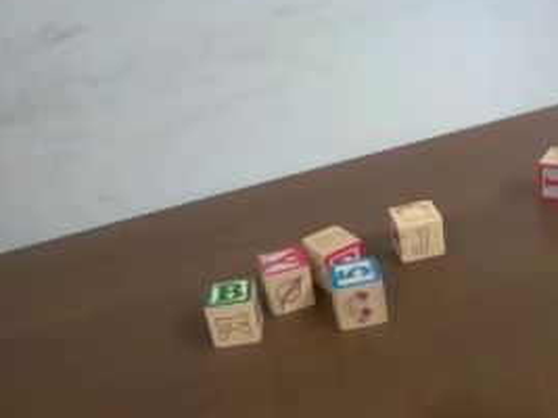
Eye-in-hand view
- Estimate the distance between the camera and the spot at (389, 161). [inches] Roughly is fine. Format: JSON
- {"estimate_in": 25}
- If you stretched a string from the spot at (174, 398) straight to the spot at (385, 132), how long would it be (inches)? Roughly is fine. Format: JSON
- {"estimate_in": 14}
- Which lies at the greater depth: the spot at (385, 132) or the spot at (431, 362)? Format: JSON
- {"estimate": "spot at (385, 132)"}
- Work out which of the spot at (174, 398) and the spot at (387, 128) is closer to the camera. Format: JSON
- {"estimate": "spot at (174, 398)"}
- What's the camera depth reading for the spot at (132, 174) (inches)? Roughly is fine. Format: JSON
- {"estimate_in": 24}
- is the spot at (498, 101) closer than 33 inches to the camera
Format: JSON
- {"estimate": true}
